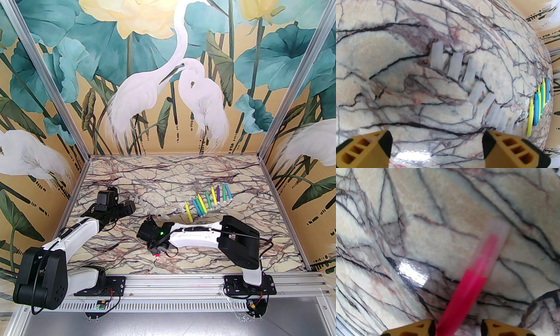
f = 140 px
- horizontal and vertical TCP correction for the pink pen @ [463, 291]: 1mm right and 18mm up
